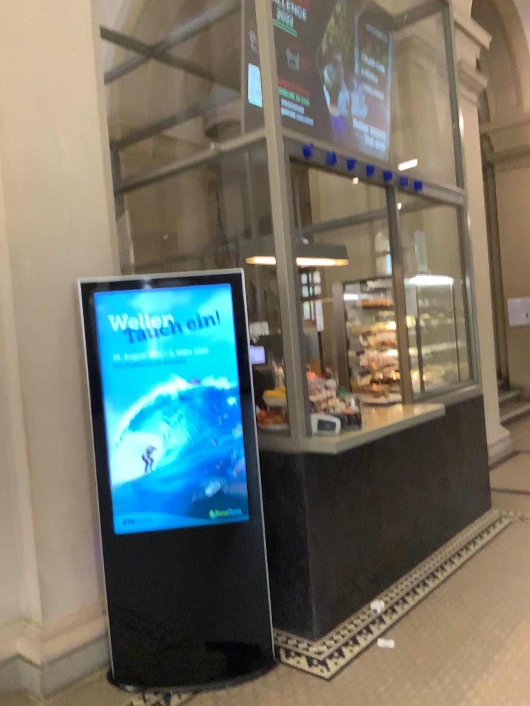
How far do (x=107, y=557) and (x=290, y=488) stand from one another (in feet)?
3.01

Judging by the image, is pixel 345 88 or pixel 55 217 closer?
pixel 55 217

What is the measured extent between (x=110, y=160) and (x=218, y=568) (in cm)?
213

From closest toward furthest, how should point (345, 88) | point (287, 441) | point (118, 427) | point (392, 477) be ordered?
point (118, 427), point (287, 441), point (392, 477), point (345, 88)

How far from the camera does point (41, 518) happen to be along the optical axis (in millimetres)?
2713

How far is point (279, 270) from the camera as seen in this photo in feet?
9.49

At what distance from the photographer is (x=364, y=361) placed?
3996 mm

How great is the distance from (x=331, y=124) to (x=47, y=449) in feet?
9.17

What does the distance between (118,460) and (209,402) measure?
49 cm

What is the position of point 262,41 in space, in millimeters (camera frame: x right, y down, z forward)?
(-18, -1479, 2834)

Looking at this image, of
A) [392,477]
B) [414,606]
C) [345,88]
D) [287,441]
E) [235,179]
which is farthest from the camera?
[345,88]

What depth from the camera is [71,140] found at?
9.57ft

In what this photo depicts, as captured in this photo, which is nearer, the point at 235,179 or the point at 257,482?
the point at 257,482

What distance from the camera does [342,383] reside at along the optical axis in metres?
4.14

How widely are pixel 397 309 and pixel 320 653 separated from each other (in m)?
2.09

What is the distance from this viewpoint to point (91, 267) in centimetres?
297

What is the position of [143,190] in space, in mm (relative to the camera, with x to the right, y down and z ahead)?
(-805, -1056, 3900)

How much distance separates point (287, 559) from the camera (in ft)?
9.71

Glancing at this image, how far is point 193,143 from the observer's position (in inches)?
150

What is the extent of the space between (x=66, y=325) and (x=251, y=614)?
162cm

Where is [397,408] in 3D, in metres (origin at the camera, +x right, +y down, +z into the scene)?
(0.78, 0.34, 3.53)

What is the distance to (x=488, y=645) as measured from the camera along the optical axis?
2.71m

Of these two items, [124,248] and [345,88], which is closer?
[124,248]
